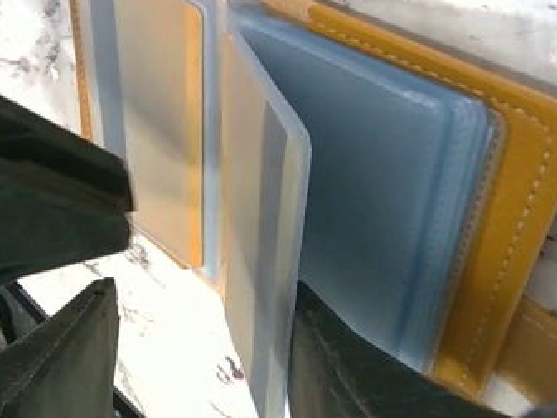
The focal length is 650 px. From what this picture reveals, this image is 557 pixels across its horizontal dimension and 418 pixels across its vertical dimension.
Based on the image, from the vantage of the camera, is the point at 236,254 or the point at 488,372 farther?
the point at 236,254

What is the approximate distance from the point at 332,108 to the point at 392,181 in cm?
1.9

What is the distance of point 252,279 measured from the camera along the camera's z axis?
15.4 centimetres

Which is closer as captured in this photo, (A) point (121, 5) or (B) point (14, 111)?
(B) point (14, 111)

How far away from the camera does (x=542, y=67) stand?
11.0 cm

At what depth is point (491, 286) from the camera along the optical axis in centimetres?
12.6

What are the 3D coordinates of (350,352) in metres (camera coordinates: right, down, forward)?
(0.011, 0.022, 0.099)

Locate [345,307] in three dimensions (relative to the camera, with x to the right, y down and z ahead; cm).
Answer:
(1.5, 2.3, 15.1)

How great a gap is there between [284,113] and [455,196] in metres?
0.034

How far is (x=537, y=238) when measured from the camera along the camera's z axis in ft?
0.378

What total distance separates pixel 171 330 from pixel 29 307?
0.713ft

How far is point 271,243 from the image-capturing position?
133 millimetres

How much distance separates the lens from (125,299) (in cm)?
28.2

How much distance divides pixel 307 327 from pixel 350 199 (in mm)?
34

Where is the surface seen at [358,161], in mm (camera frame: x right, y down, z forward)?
(16, -9, 131)

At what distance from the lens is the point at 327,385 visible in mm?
87

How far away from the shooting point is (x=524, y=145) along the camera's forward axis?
4.33 inches

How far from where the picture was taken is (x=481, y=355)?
135mm

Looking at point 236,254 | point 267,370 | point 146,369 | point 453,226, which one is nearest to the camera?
point 453,226

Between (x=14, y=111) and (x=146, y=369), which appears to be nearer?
(x=14, y=111)

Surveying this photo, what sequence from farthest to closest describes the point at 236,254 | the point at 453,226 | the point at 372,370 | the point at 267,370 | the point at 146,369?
the point at 146,369
the point at 236,254
the point at 267,370
the point at 453,226
the point at 372,370

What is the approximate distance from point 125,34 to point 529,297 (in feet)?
0.406

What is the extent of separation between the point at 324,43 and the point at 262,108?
18mm
